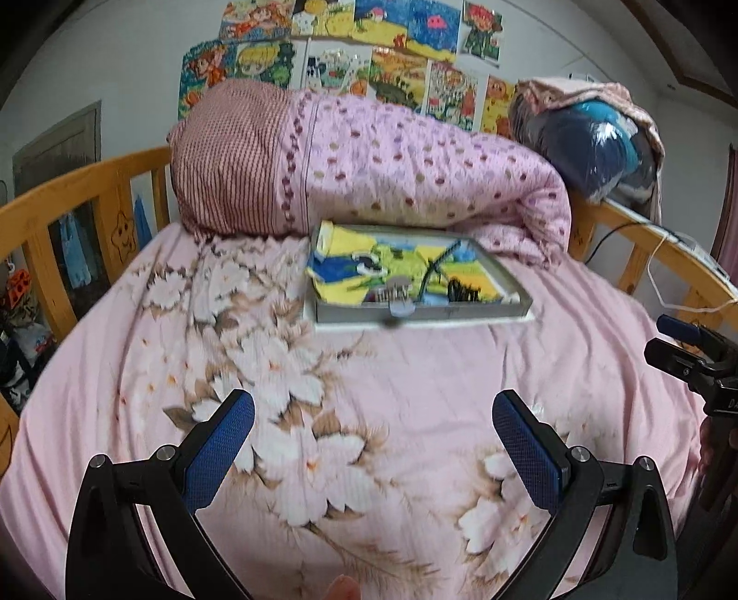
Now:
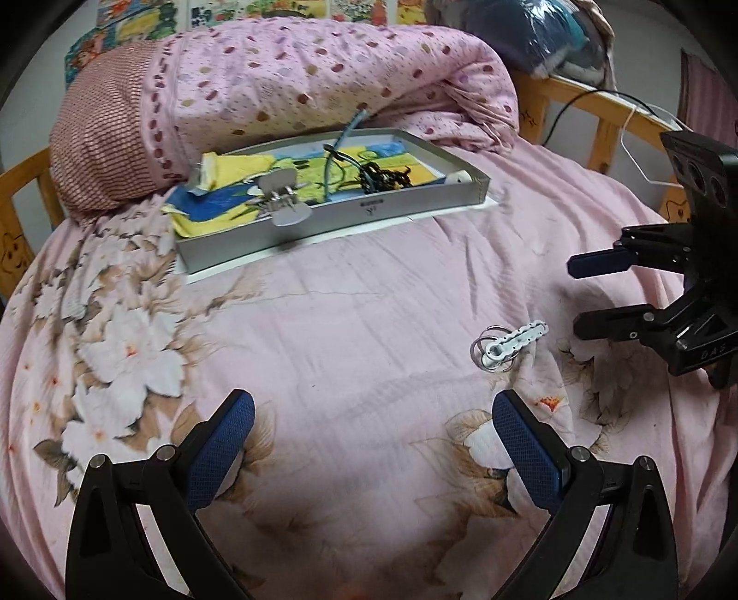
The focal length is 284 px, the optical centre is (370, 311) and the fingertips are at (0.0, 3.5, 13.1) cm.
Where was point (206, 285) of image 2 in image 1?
[334, 337]
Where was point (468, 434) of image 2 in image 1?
[486, 456]
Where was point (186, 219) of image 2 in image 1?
[320, 283]
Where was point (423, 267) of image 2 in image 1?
[476, 361]
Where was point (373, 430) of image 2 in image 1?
[438, 443]
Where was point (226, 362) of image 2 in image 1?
[356, 392]
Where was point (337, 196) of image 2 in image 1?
[428, 297]
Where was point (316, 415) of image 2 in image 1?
[409, 430]
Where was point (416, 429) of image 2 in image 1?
[459, 447]
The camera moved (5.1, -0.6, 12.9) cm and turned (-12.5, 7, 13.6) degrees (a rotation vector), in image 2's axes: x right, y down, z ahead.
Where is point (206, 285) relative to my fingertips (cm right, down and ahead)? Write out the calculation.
In image 1: (334, 337)
Lens distortion: too large to triangulate
Estimated depth: about 20.6 cm
Right of the camera: about -13.5 cm
Down from the camera: about -2.2 cm
Offset = (right, down, depth) - fingertips = (-13.5, -2.2, 20.6) - (0.0, 3.5, 13.1) = (-13.5, -5.7, 7.5) cm
Between the fingers? no
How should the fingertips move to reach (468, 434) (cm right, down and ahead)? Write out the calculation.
In image 1: (486, 456)
Lens distortion: too large to triangulate
Estimated depth: about 13.0 cm
Right of the camera: about 5.0 cm
Down from the camera: about 6.3 cm
Offset = (right, down, depth) - fingertips = (5.0, 6.3, 13.0) - (0.0, 3.5, 13.1) = (5.0, 2.8, -0.1) cm
Between the fingers? no
